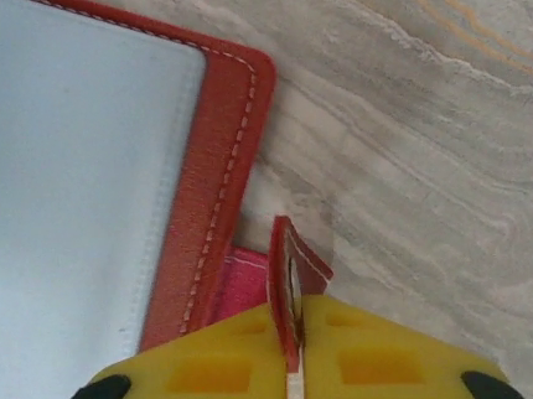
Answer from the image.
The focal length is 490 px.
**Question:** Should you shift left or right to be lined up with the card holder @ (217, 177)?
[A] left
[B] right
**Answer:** A

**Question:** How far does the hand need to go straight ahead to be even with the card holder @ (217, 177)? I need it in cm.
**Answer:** 1.9 centimeters

